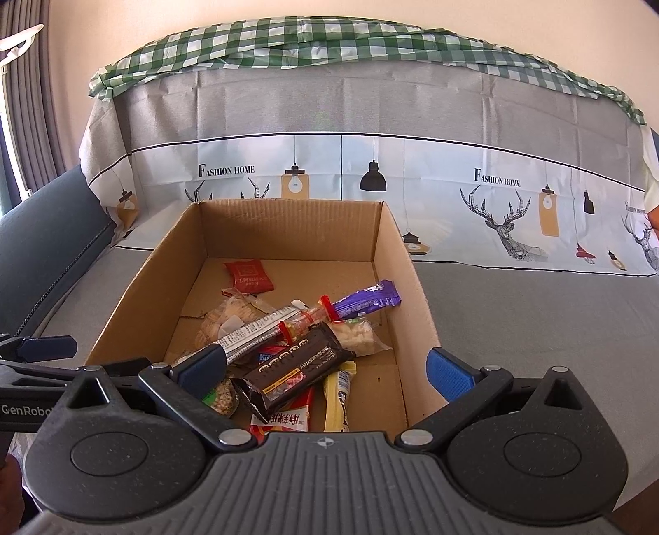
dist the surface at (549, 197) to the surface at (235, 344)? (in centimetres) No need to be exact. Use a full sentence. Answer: The actual distance between the surface at (549, 197) and the surface at (235, 344) is close to 76 cm.
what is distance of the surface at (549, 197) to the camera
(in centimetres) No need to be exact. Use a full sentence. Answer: Looking through the camera, the surface at (549, 197) is about 60 cm away.
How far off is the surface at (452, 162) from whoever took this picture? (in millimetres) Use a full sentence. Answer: From where the picture was taken, the surface at (452, 162) is about 606 mm away.
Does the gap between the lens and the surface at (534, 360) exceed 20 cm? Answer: yes
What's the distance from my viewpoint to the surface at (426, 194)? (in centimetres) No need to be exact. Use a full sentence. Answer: The camera is separated from the surface at (426, 194) by 63 cm.
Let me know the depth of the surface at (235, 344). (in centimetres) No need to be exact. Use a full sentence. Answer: The surface at (235, 344) appears at a camera distance of 29 cm.
